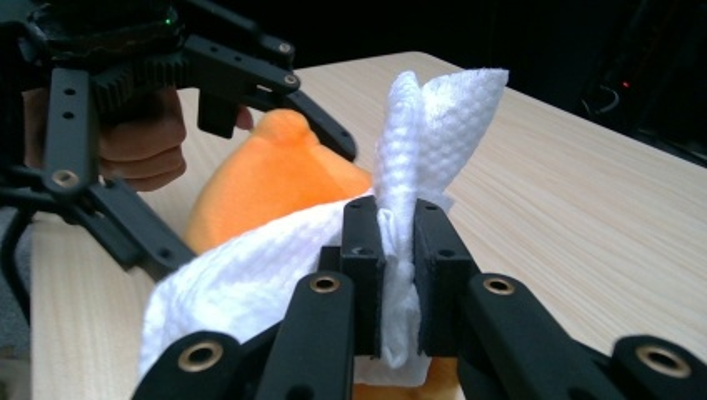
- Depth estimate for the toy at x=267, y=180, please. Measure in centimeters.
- ~13.2 centimeters
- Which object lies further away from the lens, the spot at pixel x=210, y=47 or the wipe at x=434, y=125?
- the spot at pixel x=210, y=47
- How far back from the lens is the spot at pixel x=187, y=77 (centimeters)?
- ~15.4 centimeters
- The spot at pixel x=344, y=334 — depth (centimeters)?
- ~5.4 centimeters
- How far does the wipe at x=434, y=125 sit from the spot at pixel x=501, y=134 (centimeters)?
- ~37.5 centimeters
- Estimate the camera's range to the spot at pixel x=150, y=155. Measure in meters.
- ~0.177 meters
